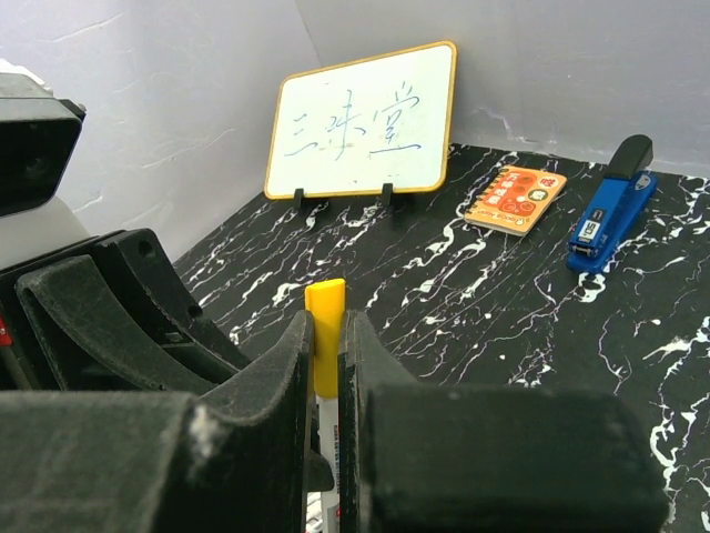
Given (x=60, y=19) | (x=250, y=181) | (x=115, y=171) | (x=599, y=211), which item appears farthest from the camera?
(x=250, y=181)

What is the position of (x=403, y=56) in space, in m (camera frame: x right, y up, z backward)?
(0.067, 0.303, -0.613)

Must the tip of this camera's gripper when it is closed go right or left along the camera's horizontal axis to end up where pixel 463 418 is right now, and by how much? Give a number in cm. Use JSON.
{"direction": "right", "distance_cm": 1.6}

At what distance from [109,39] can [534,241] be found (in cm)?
61.3

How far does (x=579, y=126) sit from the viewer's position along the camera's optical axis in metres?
0.528

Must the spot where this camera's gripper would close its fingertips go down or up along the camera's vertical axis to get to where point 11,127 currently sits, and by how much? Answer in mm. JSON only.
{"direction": "up", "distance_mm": 59}

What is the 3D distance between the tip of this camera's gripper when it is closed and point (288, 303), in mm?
395

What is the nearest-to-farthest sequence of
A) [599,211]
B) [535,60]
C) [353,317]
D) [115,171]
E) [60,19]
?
[353,317] → [599,211] → [535,60] → [60,19] → [115,171]

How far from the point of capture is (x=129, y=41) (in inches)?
23.86

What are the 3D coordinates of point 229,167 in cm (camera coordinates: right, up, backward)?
(-22.1, 18.0, -75.9)

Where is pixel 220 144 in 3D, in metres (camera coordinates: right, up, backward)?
(-0.229, 0.212, -0.736)

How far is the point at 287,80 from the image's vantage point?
71.5 centimetres

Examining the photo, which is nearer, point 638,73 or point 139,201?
point 638,73

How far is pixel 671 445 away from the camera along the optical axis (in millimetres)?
291

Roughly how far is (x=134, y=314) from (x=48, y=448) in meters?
0.151

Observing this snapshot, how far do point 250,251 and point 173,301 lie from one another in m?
0.492

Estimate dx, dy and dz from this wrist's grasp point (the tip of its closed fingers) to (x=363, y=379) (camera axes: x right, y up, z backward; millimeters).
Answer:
(10, -4, 64)

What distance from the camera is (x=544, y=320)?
394 millimetres

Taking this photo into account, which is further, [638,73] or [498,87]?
[498,87]

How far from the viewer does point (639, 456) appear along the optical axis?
3.1 centimetres

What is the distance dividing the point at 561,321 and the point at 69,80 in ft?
2.195

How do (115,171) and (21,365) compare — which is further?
(115,171)

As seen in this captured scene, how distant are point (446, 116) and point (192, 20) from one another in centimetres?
41.1

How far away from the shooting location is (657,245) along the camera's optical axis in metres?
0.406

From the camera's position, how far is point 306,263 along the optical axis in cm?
58.3

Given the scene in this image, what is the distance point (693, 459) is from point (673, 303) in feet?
0.433

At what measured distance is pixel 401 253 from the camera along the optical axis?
0.528 meters
